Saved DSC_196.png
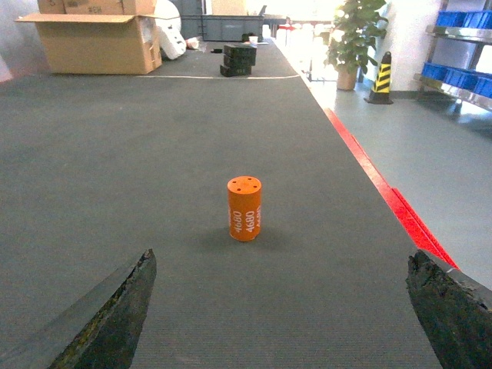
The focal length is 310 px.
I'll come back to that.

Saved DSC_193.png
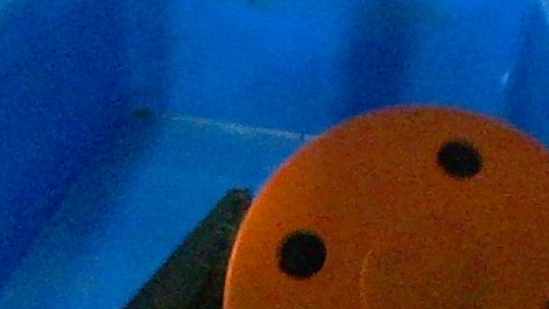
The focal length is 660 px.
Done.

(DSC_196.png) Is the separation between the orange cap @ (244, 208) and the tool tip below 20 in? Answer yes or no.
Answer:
yes
